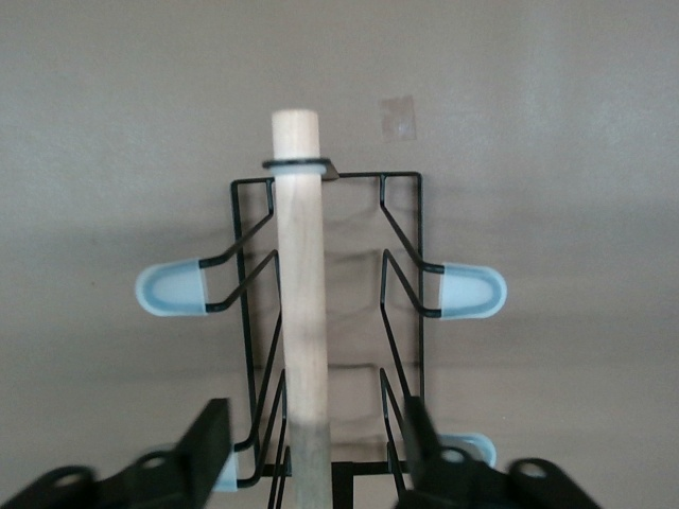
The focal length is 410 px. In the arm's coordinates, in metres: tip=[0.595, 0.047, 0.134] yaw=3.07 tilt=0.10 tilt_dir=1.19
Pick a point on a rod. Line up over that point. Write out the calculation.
Rod: pixel (313, 446)
Spot straight below the gripper: (317, 414)
Error right in the image ≈ 0.002 m
Error up in the image ≈ 0.006 m, after correcting for the viewing angle (in raw pixels, the point is below the landing spot)
Image right, in the arm's axes = (cos(yaw), sin(yaw)) = (cos(3.07), sin(3.07)) = (-0.997, 0.072)
Image up, in the arm's axes = (-sin(yaw), cos(yaw)) = (-0.072, -0.997)
Move = error right * image right + error up * image up = 0.002 * (-0.997, 0.072) + 0.006 * (-0.072, -0.997) = (-0.002, -0.006) m
New position = tip + move = (0.595, 0.047) + (-0.002, -0.006) = (0.593, 0.041) m
Length of the move = sqrt((-0.002)^2 + (-0.006)^2) = 0.006 m
Lined up before the move (within 0.02 m)? 0.006 < 0.02, so yes
